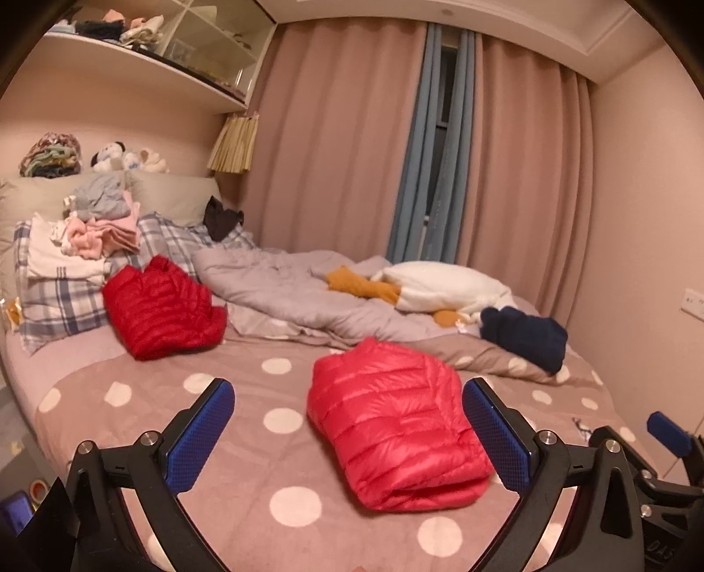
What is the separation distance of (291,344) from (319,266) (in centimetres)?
61.0

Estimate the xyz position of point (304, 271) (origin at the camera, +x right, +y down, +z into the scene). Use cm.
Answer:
(-20.4, -14.1, 119.3)

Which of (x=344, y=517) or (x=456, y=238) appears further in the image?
(x=456, y=238)

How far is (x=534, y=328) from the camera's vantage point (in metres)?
0.682

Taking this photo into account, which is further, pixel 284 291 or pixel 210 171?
pixel 210 171

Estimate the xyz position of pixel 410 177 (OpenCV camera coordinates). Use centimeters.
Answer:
(31.7, -66.9, 131.4)

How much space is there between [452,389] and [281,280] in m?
0.777

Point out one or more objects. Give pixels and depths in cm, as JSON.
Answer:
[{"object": "polka-dot bedspread", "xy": [273, 475], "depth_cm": 30.9}, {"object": "folded red jacket", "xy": [161, 308], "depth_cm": 53.5}]

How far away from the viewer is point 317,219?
1.518 m

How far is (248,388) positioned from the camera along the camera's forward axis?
19.03 inches

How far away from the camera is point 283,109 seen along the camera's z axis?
4.416ft

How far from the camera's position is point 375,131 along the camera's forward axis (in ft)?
4.304

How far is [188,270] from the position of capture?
0.901m

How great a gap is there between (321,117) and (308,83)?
0.944 ft

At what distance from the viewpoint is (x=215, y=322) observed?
65.0 cm

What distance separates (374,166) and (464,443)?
1423mm

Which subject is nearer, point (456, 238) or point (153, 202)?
point (153, 202)

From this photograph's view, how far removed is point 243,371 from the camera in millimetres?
530
